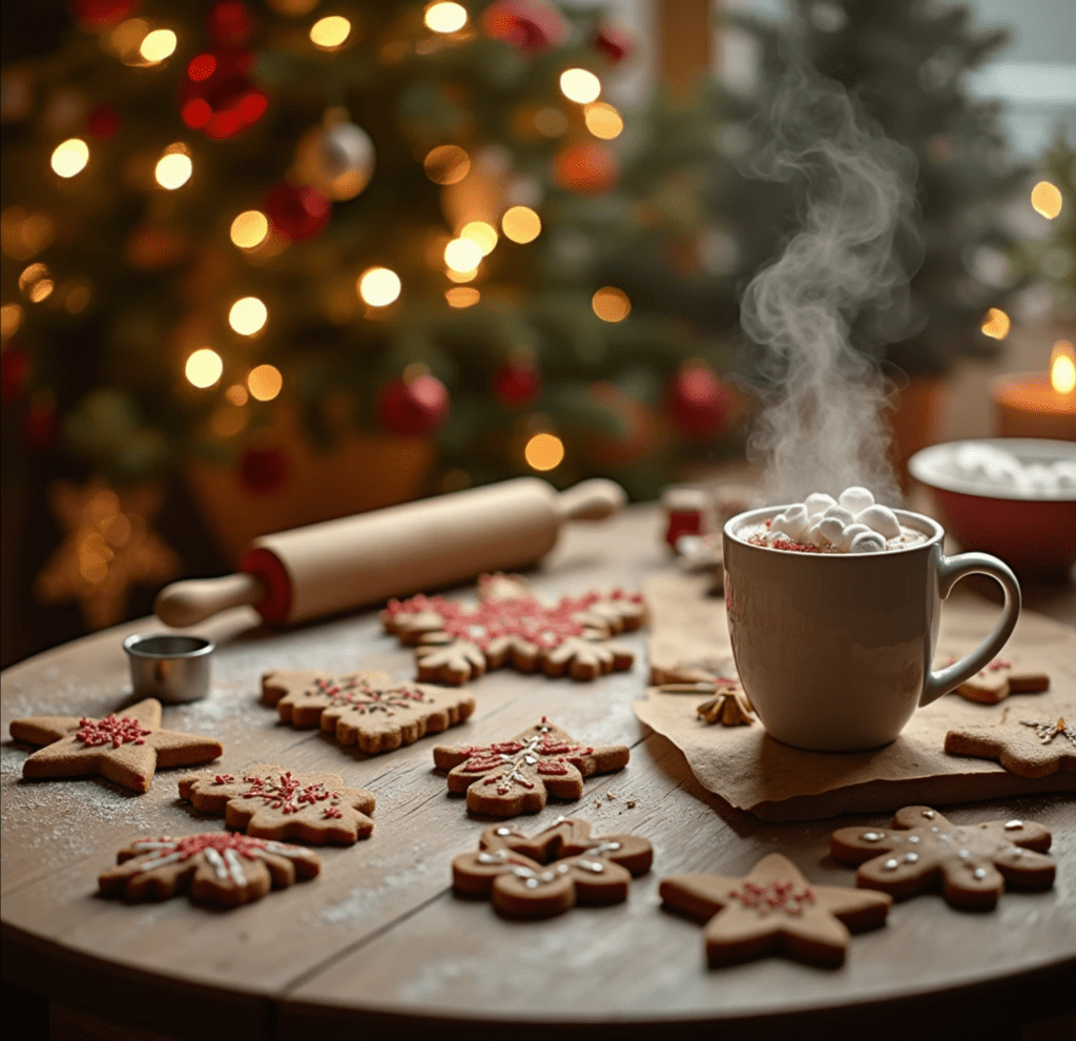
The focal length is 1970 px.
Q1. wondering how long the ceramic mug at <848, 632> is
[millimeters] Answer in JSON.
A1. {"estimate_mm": 117}

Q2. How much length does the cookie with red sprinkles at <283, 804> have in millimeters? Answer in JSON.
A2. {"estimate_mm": 75}

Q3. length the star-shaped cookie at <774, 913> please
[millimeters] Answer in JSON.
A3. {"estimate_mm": 79}

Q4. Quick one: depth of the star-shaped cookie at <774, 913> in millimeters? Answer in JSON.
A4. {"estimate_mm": 695}

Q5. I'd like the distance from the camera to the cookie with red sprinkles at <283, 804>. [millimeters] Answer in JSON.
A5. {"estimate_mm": 770}

